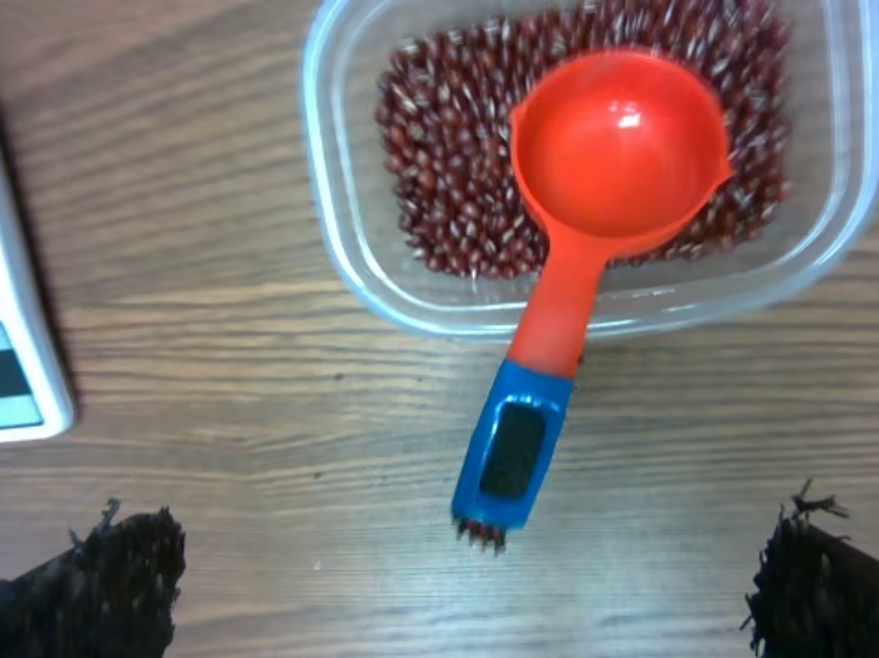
the blue handle long side: 45 millimeters
estimated 3D distance, the blue handle at column 534, row 392 to the bowl at column 673, row 294: 52 millimeters
width (the blue handle): 23 millimeters
